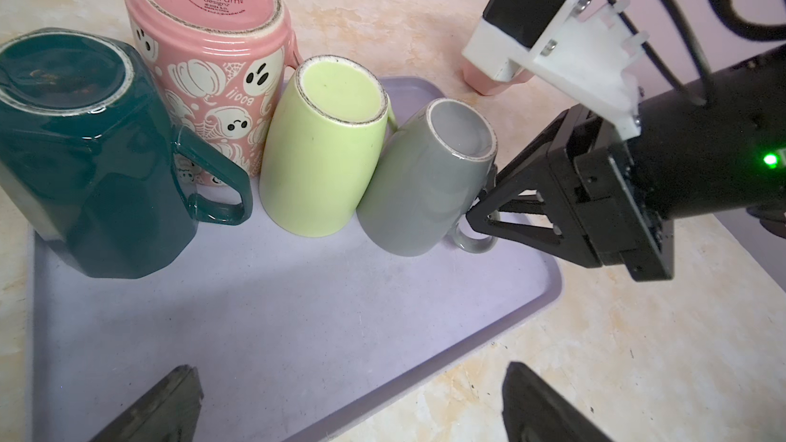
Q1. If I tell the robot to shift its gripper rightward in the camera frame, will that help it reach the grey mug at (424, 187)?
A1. yes

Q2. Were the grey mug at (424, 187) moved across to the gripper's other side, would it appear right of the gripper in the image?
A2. no

